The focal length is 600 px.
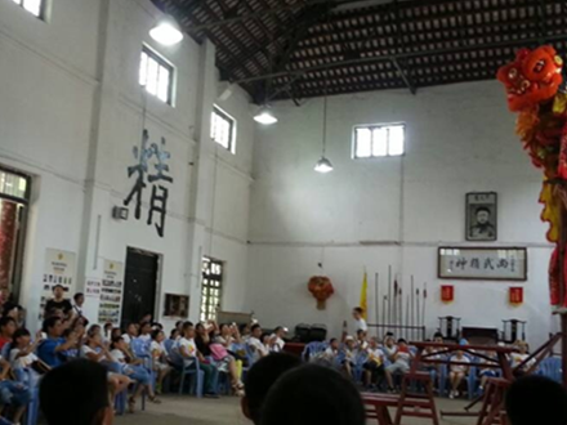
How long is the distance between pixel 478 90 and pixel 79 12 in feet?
23.9

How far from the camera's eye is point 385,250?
11.4m

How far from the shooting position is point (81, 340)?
5.60 metres

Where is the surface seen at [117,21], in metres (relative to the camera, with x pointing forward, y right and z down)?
(8.14, -2.24, -2.59)

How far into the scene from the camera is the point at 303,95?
12.4 meters

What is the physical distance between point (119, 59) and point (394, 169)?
5690 mm

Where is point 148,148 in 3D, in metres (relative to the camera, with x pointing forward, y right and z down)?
(8.97, -2.02, -0.95)

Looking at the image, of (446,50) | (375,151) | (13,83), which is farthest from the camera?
(375,151)

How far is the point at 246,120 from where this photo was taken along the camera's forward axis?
12.3 metres

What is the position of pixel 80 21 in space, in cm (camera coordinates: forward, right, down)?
(766, -259, -244)

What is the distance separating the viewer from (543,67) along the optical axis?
4406 mm

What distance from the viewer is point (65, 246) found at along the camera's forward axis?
733 centimetres

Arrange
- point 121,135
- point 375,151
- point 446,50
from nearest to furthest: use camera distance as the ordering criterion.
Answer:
point 121,135, point 446,50, point 375,151

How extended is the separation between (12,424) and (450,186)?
8.93 metres

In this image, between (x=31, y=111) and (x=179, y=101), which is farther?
(x=179, y=101)

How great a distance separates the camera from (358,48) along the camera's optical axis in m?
11.1

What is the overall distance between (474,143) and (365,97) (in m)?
2.31

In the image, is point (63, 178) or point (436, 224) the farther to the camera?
point (436, 224)

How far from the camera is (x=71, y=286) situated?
7.38 meters

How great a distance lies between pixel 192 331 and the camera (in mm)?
7482

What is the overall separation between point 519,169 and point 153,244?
21.6 ft

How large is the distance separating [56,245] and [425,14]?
7.01 metres

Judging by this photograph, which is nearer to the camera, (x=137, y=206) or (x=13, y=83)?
(x=13, y=83)
